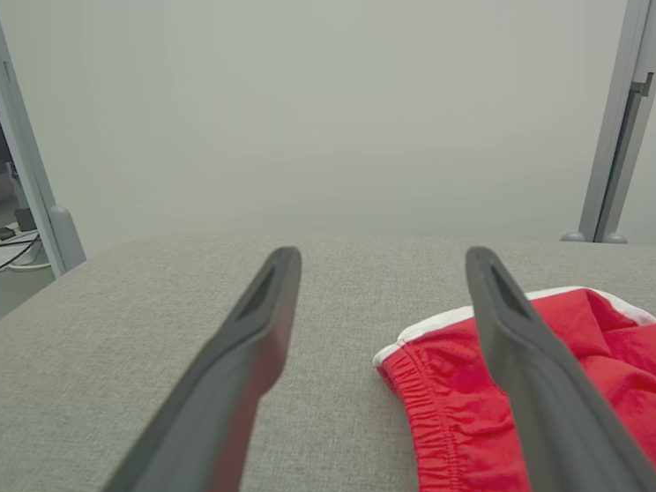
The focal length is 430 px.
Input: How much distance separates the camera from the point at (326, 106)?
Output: Approx. 704 millimetres.
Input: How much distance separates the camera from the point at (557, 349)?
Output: Approx. 71 millimetres.
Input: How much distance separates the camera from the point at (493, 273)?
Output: Approx. 91 millimetres.
